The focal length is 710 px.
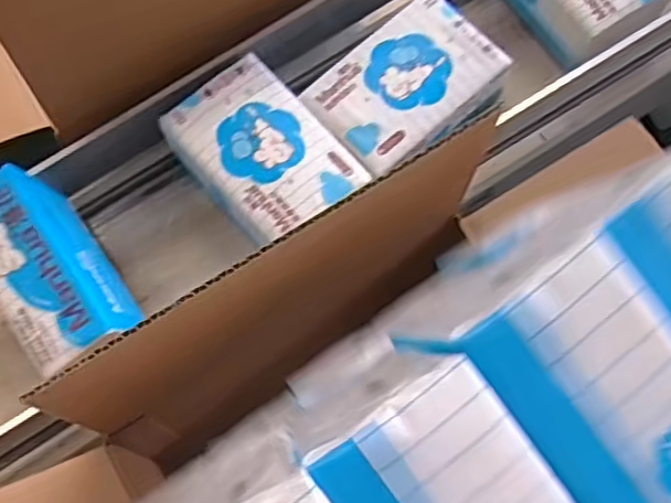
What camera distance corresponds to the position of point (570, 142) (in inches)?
22.38

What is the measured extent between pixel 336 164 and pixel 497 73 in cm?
13.9

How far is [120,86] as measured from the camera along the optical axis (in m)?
0.515

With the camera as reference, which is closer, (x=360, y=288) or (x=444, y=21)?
(x=360, y=288)

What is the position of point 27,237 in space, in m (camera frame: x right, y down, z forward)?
(-0.194, -0.007, 0.438)

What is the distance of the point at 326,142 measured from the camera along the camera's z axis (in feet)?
1.658

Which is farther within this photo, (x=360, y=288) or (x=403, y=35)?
(x=403, y=35)

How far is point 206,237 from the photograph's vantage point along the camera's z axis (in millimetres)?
558

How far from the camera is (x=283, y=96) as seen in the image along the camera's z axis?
518 mm

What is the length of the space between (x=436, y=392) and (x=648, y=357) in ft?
0.249

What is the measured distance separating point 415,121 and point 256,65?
0.123 m

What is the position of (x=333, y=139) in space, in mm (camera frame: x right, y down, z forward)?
(-2, -77, 507)

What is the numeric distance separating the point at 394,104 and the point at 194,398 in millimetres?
250

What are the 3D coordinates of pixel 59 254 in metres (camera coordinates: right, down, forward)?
(-0.174, 0.003, 0.437)

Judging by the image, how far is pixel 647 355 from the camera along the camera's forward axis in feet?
0.736

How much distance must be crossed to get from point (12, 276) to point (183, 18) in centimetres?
21.3

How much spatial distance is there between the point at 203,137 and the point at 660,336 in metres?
0.353

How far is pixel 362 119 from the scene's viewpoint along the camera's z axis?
0.513 m

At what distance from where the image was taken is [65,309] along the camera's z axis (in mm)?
424

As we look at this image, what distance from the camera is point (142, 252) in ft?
1.790
